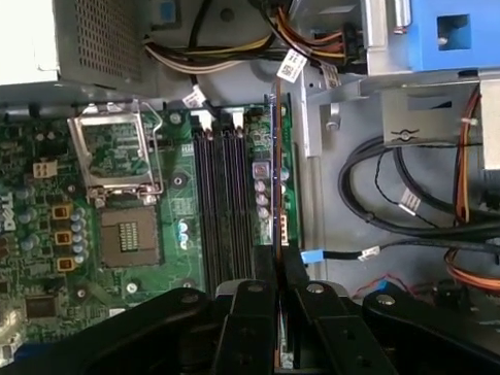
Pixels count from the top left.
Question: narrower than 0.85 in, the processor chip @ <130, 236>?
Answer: no

